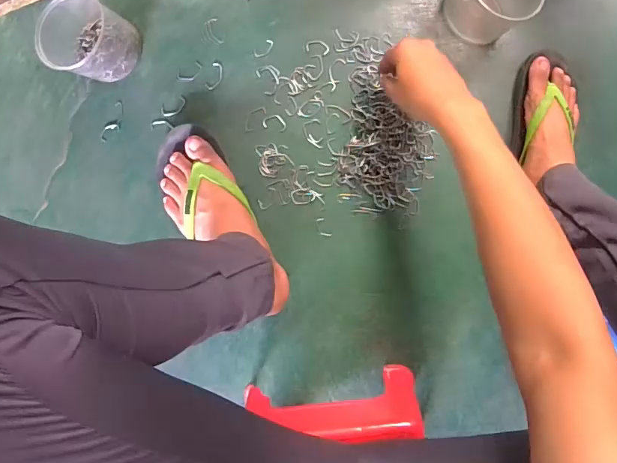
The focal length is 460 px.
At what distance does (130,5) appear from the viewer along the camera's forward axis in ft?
1.909

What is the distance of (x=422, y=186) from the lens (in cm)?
61.8

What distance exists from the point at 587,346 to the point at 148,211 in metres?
0.556

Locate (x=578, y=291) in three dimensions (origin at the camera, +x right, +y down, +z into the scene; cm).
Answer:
(20.0, 4.6, 29.8)

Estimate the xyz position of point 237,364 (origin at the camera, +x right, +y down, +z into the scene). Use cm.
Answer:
(-10.3, 19.7, 65.9)

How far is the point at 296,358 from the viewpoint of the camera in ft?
2.156

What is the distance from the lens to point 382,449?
391 millimetres

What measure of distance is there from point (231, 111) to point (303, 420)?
419 millimetres

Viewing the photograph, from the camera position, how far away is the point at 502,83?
0.598 m

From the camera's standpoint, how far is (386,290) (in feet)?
2.099

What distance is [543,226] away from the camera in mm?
343

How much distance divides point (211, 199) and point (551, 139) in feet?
1.444

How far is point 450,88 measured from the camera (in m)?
0.429

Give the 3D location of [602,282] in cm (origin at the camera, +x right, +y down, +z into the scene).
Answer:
(29.3, 5.4, 38.9)

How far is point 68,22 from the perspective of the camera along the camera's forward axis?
1.853ft

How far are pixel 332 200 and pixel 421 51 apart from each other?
9.38 inches

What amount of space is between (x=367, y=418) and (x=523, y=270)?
0.318 metres
